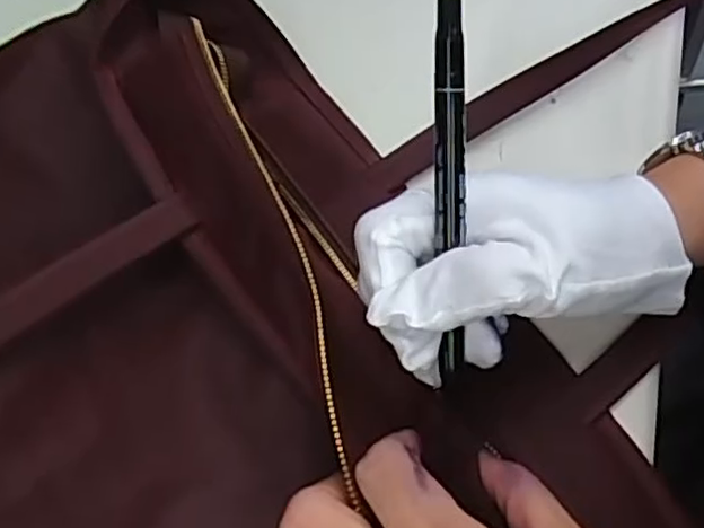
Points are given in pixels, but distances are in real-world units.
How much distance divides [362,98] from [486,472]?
0.987 feet

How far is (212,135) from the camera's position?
291 mm

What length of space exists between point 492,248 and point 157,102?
155mm

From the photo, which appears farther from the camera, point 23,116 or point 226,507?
point 23,116

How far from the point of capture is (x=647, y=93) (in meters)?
0.369

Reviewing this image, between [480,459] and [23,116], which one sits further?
[23,116]

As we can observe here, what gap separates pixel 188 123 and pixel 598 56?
206mm

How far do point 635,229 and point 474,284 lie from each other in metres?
0.069

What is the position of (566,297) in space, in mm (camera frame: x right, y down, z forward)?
(72, 11, 242)

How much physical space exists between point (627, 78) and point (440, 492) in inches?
9.88

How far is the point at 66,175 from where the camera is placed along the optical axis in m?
0.332

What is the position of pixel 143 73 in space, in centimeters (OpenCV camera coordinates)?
(-8.5, -7.9, 31.7)

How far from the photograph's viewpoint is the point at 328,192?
339 mm

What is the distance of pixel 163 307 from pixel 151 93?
0.088m

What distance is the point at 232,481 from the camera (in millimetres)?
270

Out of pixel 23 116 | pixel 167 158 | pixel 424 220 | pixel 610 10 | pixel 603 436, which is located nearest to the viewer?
pixel 424 220

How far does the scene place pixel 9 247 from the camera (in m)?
0.327

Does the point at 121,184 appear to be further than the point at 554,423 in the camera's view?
Yes

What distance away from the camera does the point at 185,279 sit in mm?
296

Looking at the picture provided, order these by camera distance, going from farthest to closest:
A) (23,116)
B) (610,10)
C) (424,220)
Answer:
(610,10) → (23,116) → (424,220)

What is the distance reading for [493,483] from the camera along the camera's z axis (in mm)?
249

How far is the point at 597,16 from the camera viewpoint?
0.448 metres

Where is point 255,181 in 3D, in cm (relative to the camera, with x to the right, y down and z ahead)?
(-3.5, -3.1, 28.1)
